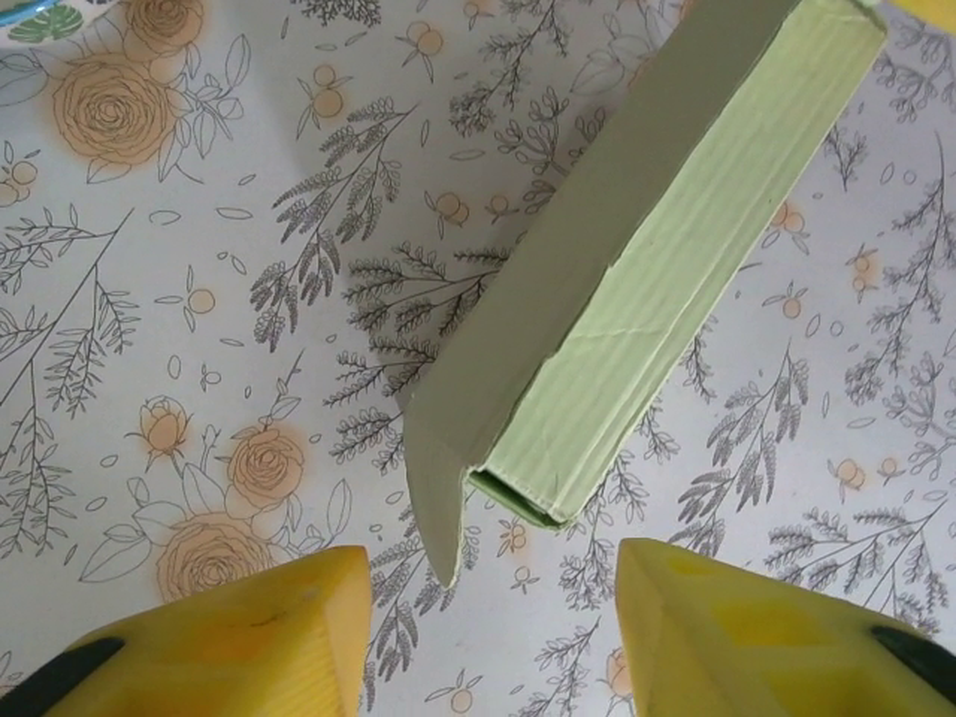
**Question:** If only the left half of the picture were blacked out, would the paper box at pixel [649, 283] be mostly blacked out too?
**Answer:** no

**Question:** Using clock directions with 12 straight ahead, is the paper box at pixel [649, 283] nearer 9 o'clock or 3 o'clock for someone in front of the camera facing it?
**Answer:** 9 o'clock

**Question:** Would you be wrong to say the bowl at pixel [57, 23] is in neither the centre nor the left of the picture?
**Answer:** yes

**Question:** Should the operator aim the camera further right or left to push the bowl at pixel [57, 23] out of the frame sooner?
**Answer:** right

